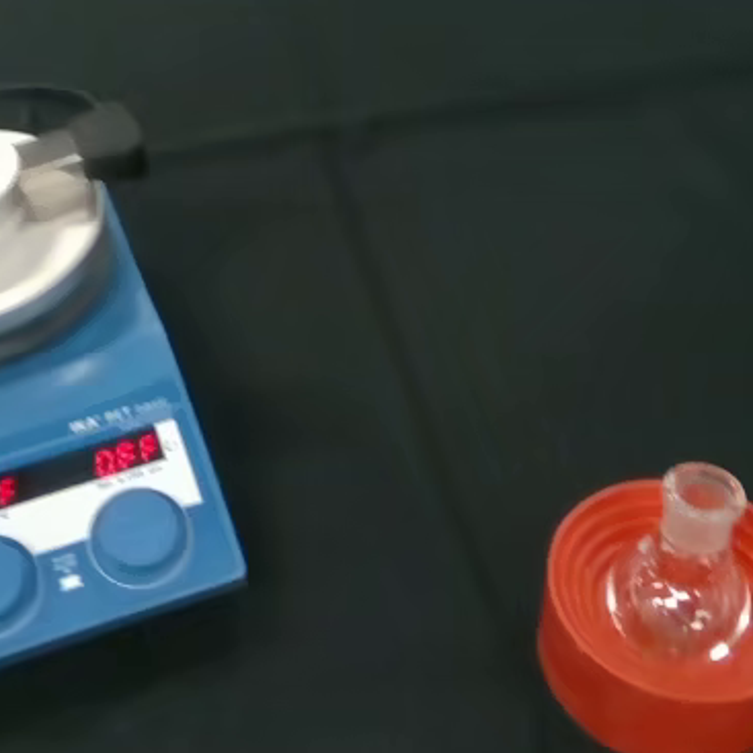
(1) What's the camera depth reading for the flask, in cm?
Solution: 44 cm
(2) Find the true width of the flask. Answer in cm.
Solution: 4 cm
